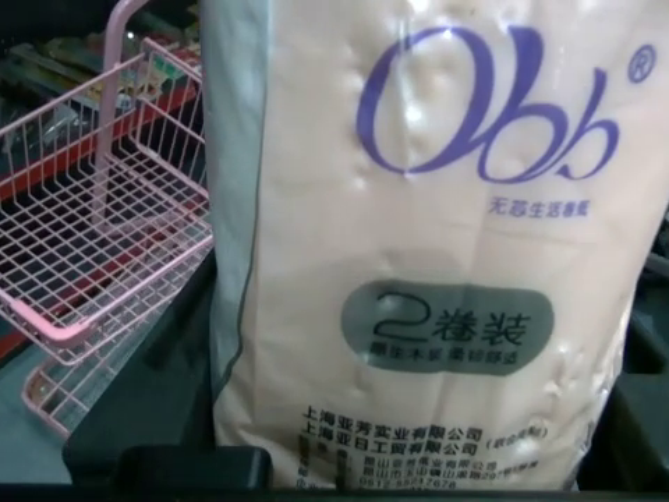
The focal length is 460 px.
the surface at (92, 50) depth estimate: 1064 mm.
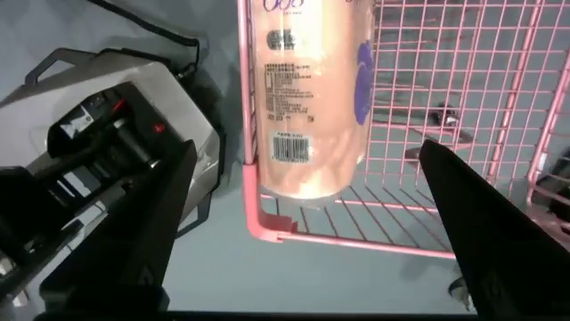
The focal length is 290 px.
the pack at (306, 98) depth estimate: 212 mm.
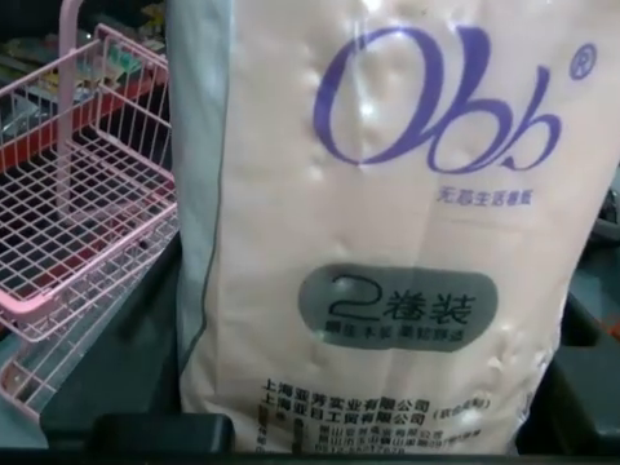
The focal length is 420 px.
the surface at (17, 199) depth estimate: 857 mm.
